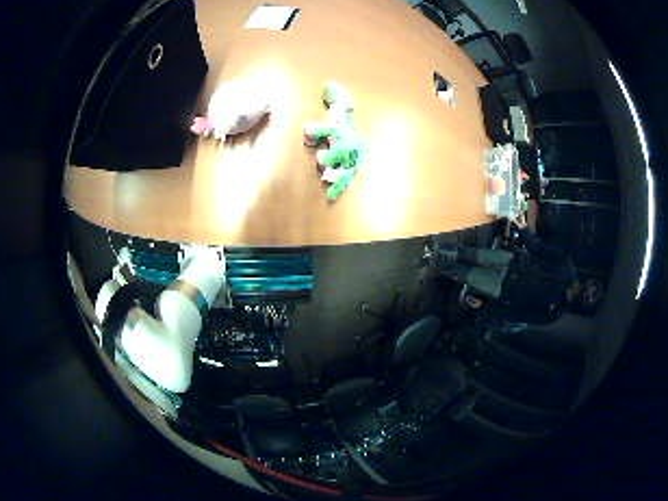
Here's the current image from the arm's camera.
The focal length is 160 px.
Does the surface at x=263, y=157 appear deeper in the image than the surface at x=276, y=261? -> no
closer one? the surface at x=272, y=348 / the surface at x=393, y=261 -> the surface at x=272, y=348
Depth reading at the surface at x=335, y=328 in m? Roughly is fine. -> about 1.6 m
Say the depth of the surface at x=406, y=289. (in m) Roughly is fine. -> about 1.8 m
Estimate the real-world distance between the surface at x=263, y=157 and the surface at x=406, y=289. (in m) Roughly is fine. -> about 1.9 m
how far the surface at x=361, y=250 from the surface at x=276, y=261
(in m) Roughly is fine. -> about 1.1 m
how far is it the surface at x=335, y=328 to the surface at x=393, y=261
(in m) Roughly is fine. -> about 0.9 m
